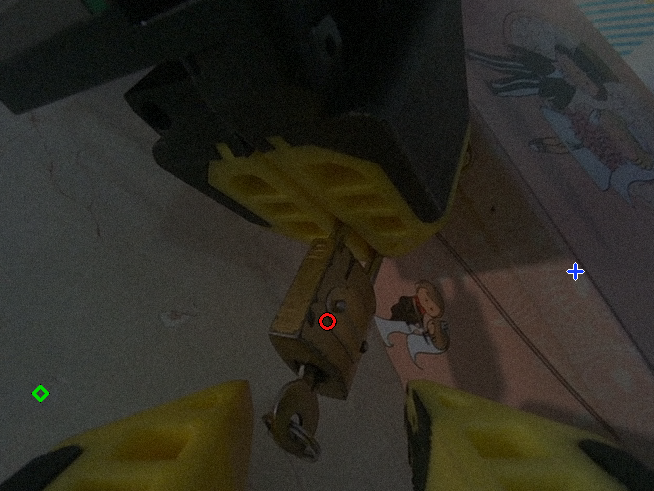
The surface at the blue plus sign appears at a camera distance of 112 millimeters.
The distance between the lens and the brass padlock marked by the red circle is 91 millimeters.
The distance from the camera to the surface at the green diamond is 109 millimeters.
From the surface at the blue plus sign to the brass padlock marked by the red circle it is 72 millimeters.
